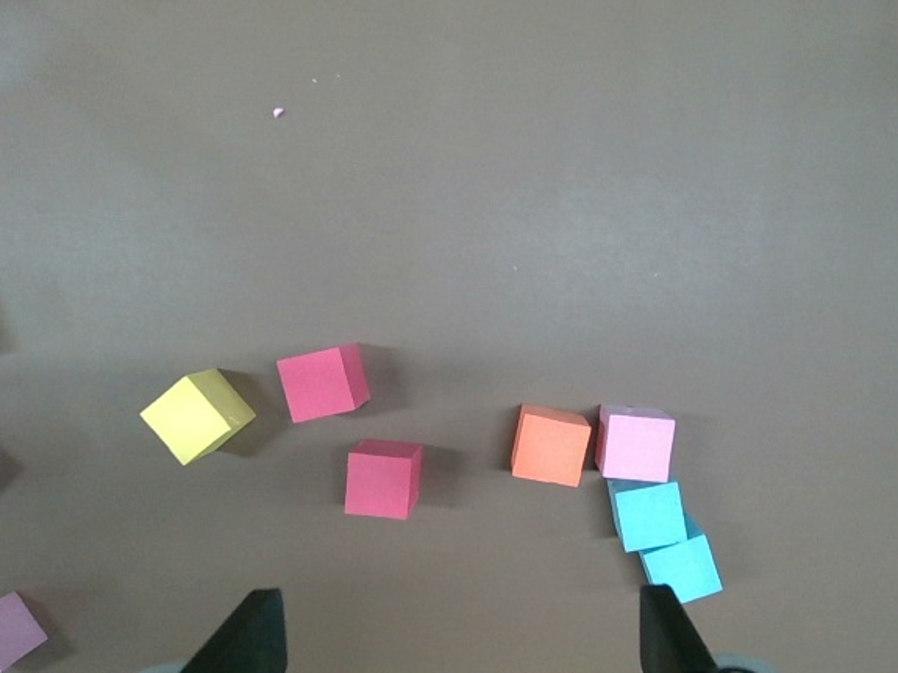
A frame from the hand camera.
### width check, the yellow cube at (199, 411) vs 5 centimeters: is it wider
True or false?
True

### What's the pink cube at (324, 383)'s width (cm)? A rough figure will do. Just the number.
7

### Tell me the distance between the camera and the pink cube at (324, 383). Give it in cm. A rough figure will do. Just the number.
55

